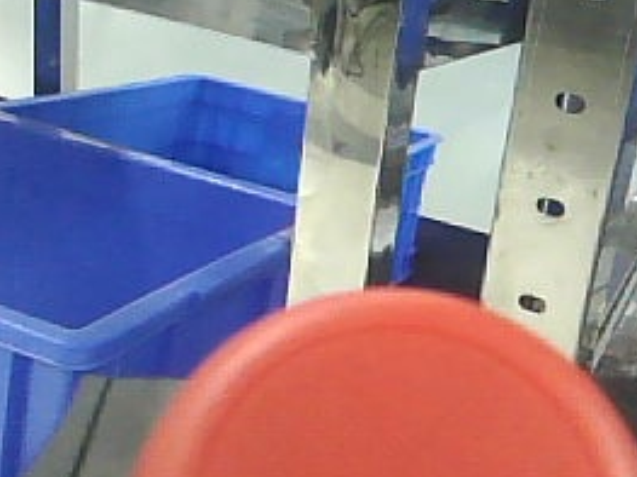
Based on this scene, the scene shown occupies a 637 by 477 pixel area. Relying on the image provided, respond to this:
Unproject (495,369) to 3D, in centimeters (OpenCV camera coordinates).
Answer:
(1.4, 1.0, 9.6)

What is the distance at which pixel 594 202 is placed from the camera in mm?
507

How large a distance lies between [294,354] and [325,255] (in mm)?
447

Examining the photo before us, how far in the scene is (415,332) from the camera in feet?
0.317

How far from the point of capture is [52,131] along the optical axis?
3.298 feet

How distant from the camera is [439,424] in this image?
0.093m

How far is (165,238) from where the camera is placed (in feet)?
3.183

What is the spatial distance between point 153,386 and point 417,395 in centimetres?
3.7

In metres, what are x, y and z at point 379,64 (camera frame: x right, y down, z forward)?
(0.025, -0.072, 0.489)

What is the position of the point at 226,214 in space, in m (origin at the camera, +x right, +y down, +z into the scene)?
(-0.072, -0.019, 0.945)

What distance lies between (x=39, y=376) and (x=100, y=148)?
370 mm

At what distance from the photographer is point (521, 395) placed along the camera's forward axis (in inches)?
3.73

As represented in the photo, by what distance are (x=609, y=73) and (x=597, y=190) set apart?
52 mm

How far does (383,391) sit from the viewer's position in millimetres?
94

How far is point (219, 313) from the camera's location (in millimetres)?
758

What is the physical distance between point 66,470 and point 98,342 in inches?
20.85

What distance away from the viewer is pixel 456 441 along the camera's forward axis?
92 millimetres
